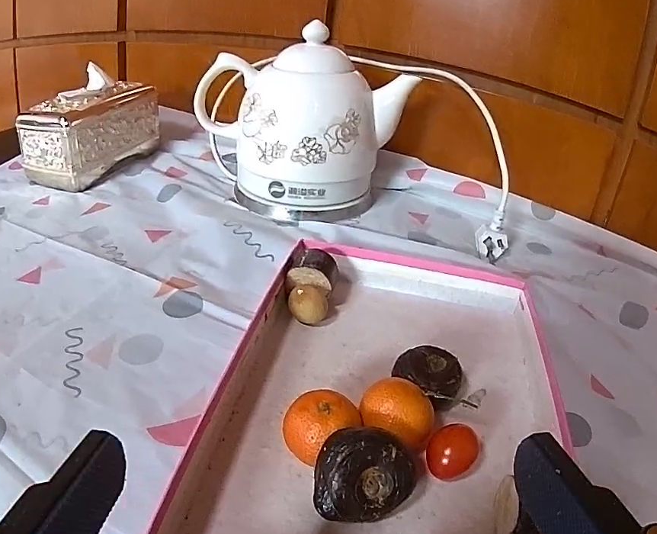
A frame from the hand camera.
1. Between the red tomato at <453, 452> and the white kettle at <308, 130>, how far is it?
Best guess: 31.8 cm.
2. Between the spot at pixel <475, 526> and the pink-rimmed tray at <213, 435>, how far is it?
Best guess: 14.3 cm.
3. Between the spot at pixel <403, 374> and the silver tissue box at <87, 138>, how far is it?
Best guess: 45.4 cm.
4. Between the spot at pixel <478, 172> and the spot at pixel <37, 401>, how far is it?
Best guess: 52.9 cm.
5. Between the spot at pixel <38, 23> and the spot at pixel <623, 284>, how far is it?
Best guess: 110.0 cm.
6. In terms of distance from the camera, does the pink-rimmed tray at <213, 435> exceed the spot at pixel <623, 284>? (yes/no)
no
